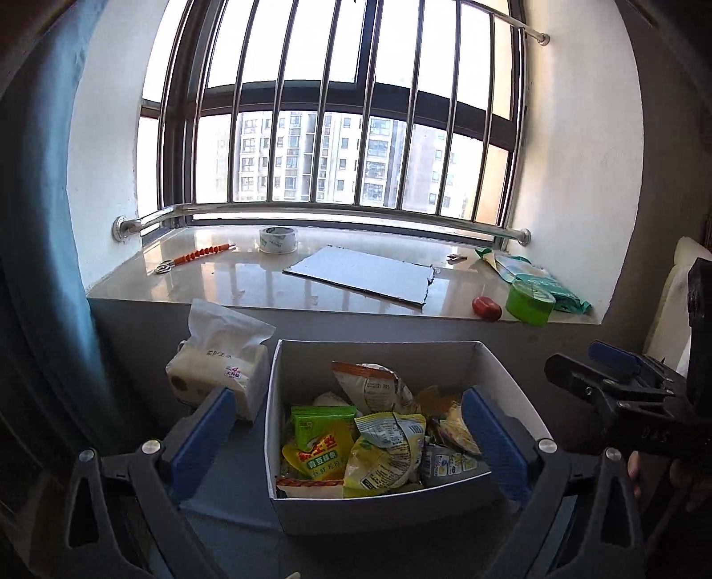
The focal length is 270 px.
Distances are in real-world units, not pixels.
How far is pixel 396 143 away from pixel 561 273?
0.630 metres

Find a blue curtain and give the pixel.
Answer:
(43, 222)

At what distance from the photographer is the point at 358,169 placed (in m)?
0.705

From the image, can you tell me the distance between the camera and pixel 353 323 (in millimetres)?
420

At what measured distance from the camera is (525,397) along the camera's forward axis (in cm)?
27.0

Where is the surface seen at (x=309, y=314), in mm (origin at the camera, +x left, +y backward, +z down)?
(63, -410, 8)

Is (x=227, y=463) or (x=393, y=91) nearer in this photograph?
(x=227, y=463)

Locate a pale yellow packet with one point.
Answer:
(387, 450)

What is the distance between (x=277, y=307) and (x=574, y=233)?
0.812m

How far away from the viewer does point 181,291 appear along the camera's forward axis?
41.5 centimetres

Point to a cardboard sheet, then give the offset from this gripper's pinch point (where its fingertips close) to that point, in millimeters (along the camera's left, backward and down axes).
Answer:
[365,274], offset (-30, -411, -104)

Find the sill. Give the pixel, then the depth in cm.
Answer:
(248,285), 46.4 cm

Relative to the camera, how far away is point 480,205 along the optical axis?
32.19 inches

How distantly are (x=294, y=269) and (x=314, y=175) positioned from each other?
1.125 ft

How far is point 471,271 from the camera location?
662 millimetres

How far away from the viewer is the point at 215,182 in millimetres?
706

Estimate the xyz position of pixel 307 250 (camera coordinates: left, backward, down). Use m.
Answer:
(0.106, -0.659, -0.144)

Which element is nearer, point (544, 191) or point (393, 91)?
point (393, 91)

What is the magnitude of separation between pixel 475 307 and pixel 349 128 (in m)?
0.589

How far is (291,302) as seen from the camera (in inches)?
16.73

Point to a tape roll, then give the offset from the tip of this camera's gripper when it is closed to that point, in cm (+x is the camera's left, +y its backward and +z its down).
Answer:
(277, 240), offset (17.1, -48.2, -19.4)

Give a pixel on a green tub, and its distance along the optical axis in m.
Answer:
(530,303), 0.430 m

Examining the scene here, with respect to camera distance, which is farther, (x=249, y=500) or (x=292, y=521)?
(x=249, y=500)
